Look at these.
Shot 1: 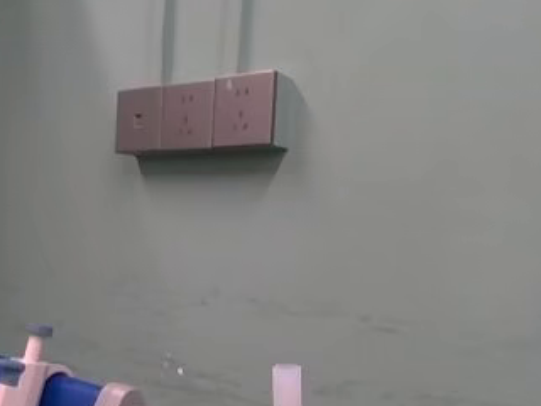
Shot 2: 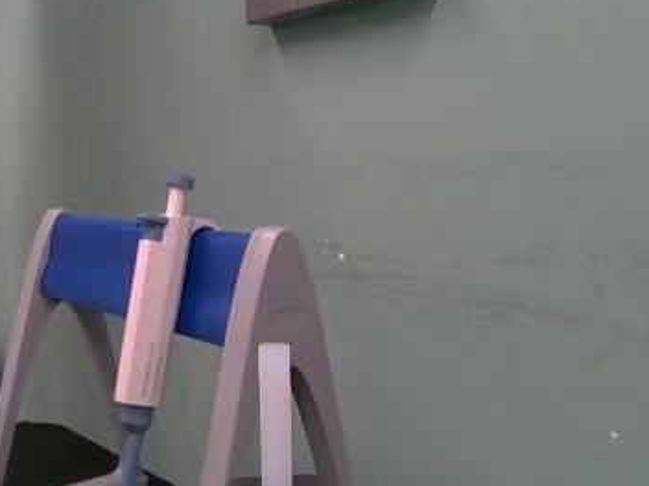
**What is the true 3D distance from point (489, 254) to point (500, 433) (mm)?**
About 180 mm

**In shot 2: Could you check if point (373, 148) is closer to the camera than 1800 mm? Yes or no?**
Yes

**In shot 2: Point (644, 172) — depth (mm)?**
About 640 mm

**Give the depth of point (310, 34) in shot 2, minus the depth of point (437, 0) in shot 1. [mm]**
153 mm

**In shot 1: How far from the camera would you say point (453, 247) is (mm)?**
About 679 mm

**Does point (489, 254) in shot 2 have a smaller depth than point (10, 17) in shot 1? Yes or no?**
Yes

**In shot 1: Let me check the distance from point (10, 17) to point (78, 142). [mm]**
About 294 mm

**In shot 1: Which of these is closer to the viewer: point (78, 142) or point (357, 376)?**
Point (357, 376)

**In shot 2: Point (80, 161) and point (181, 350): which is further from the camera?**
Point (80, 161)

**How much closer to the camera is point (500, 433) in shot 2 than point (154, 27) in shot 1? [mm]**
189 mm

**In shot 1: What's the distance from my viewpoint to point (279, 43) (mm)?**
About 825 mm

